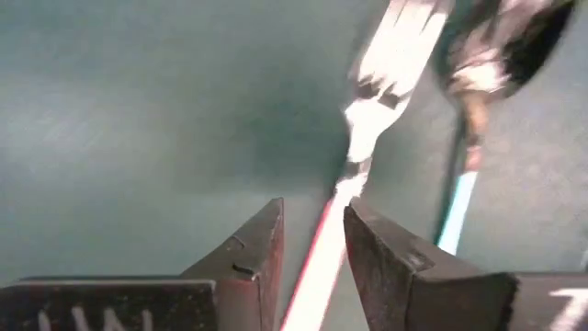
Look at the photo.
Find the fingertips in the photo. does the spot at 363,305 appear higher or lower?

Lower.

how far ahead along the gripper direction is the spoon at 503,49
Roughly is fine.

Roughly 5 cm.

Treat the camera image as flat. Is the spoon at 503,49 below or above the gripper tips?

Above.

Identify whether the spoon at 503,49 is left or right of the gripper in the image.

Right.

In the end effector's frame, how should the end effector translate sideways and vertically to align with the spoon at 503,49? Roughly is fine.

Right: 8 cm, up: 6 cm.

